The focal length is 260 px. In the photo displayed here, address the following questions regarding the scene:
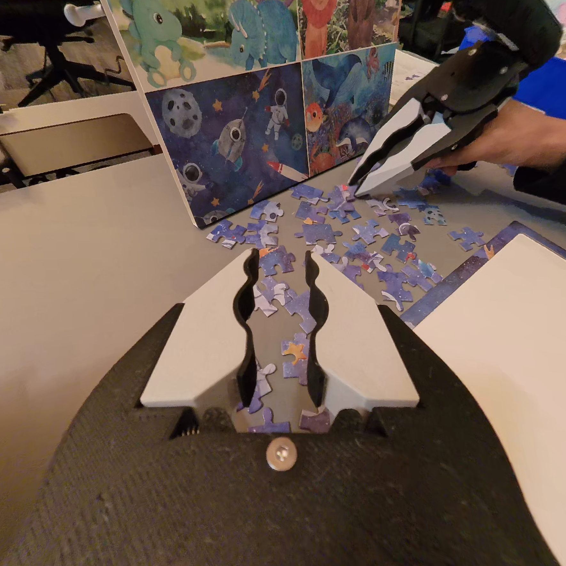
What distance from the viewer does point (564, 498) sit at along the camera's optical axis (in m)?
0.16

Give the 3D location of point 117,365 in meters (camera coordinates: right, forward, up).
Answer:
(-0.046, 0.073, -0.023)

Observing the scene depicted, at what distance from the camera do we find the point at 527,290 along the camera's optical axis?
24.6 cm

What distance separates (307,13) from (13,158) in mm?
341

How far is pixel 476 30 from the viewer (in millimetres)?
380

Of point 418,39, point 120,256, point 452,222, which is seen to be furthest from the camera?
point 418,39

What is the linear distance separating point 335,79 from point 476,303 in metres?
0.27

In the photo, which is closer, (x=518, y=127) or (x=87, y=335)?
(x=87, y=335)

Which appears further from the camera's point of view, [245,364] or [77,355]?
[77,355]

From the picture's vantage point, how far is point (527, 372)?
0.658 feet

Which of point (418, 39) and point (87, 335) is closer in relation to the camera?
point (87, 335)

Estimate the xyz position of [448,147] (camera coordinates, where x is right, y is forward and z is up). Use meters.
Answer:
(0.150, 0.231, 0.123)

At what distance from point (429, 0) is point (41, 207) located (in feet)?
9.14

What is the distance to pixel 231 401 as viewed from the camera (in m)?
0.07

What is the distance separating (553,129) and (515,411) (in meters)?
0.26

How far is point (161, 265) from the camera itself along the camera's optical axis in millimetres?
228

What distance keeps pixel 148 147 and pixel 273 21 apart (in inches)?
7.97

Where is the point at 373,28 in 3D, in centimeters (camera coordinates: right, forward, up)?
(9.7, 27.1, 27.3)

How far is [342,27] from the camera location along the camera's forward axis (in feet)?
0.82

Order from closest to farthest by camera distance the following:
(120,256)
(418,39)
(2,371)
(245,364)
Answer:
(245,364) → (2,371) → (120,256) → (418,39)

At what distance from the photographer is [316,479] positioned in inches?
1.86

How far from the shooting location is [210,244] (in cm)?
24.7

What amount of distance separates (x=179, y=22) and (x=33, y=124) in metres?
0.29
